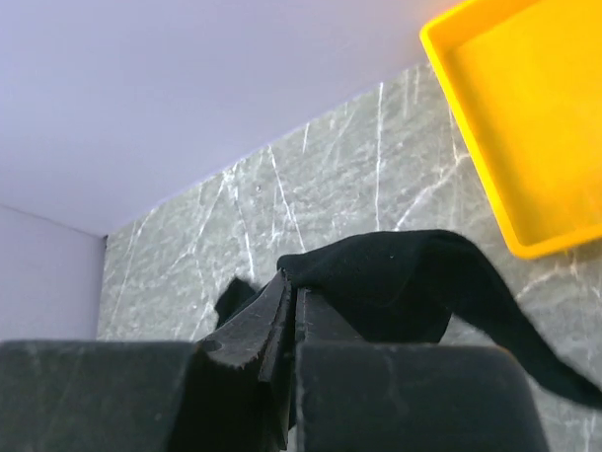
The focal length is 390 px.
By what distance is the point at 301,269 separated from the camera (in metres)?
0.137

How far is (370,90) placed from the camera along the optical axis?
0.653 meters

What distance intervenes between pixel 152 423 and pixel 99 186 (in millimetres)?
917

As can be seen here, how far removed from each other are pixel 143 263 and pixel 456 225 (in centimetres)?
67.4

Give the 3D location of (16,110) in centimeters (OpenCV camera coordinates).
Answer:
(-45.8, -18.6, 63.0)

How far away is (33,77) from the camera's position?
0.578 meters

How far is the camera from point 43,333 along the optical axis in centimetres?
85.3

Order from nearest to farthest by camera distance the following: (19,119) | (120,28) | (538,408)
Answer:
(538,408) < (120,28) < (19,119)

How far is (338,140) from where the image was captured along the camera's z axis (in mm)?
661

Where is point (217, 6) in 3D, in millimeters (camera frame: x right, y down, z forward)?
(-109, -288, 508)

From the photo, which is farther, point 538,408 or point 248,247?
point 248,247

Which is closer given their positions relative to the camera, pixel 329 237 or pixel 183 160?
pixel 329 237

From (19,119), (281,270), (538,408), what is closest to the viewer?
(281,270)

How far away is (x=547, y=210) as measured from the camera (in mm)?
442

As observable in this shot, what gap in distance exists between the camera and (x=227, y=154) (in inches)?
30.90

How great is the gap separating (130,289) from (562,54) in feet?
2.932

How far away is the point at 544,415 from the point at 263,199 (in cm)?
52.2

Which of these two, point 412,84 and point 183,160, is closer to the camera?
point 412,84

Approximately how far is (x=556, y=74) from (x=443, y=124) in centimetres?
14.8

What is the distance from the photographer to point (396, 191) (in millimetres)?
568

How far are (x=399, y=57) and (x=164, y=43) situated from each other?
1.163 feet

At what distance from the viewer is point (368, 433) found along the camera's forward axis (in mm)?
29

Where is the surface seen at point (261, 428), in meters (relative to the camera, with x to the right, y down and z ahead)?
(-0.007, 0.034, 0.065)
